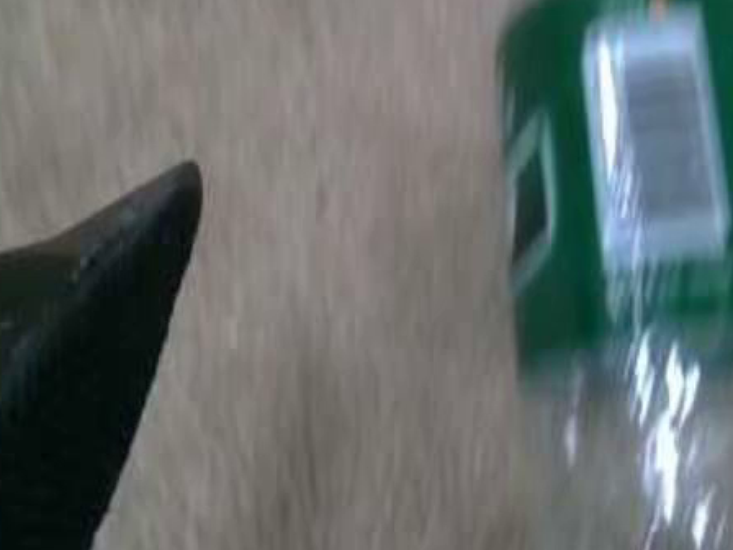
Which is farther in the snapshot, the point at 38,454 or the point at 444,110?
the point at 444,110

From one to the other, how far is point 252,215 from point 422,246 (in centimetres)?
3.7

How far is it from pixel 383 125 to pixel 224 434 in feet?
0.201

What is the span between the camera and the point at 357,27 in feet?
0.618

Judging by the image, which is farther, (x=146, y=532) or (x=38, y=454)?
(x=146, y=532)

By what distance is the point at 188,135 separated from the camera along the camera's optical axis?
0.576 ft

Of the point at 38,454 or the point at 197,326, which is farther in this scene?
the point at 197,326

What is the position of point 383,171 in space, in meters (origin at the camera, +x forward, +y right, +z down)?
(0.181, 0.004, -0.018)

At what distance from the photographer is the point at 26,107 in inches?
6.74

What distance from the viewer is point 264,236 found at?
173mm

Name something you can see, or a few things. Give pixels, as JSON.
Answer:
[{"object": "bottle", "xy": [660, 218]}]

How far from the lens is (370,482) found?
165mm

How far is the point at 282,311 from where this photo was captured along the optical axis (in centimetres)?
17.0

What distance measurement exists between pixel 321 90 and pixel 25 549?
113 mm

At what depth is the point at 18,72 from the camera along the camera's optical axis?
0.566 feet

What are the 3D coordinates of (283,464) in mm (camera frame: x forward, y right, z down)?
(163, -15, 27)

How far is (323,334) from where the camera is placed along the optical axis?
0.558 feet

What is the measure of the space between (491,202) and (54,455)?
0.117m
